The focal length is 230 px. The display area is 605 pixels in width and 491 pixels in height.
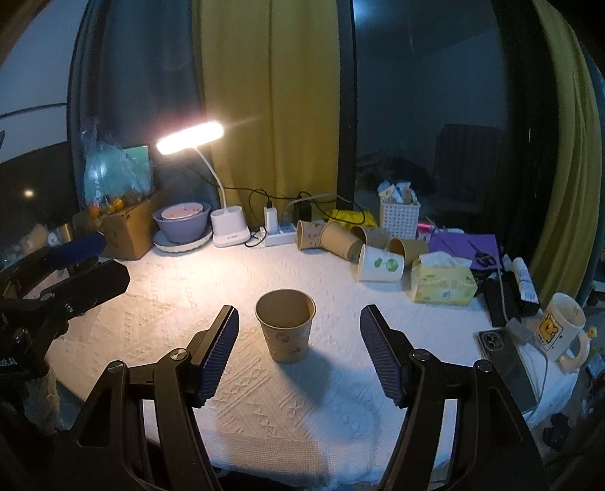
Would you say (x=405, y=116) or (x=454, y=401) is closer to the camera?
(x=454, y=401)

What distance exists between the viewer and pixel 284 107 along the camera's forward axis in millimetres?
492

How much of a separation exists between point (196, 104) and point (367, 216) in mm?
540

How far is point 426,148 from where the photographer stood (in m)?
0.658

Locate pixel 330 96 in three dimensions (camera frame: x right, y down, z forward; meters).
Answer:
(0.072, -0.357, 0.461)

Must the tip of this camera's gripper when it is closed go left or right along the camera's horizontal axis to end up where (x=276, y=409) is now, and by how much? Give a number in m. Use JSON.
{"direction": "left", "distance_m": 0.028}

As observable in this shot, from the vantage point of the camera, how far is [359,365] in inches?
10.87

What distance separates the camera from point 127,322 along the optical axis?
320 mm

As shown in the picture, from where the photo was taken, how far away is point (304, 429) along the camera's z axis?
0.198 meters

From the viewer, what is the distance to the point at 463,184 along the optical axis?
0.750 metres

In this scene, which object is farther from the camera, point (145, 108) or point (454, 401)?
point (145, 108)

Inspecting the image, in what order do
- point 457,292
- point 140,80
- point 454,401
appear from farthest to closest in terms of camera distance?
point 140,80
point 457,292
point 454,401

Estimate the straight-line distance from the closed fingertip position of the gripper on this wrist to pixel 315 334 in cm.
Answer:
22.4

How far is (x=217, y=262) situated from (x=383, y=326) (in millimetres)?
484

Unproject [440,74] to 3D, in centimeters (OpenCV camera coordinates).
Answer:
(50.2, -61.6, 53.7)

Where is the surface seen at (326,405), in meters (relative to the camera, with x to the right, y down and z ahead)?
(0.032, 0.186, 0.225)

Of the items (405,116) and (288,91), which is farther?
(405,116)

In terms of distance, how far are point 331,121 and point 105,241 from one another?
0.523 meters

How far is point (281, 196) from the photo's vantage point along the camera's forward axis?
0.617 m

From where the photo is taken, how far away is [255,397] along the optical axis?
0.777ft

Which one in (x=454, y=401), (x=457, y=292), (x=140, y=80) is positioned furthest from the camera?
(x=140, y=80)

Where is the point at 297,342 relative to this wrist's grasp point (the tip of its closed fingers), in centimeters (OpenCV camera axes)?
(-0.3, 7.5, 13.0)

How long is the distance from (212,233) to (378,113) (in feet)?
2.003

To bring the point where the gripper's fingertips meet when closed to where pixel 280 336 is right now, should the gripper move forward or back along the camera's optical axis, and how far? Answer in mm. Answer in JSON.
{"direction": "forward", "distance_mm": 120}

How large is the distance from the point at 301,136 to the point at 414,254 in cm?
38.4

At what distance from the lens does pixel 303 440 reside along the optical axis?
186mm

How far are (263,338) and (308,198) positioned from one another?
0.374 metres
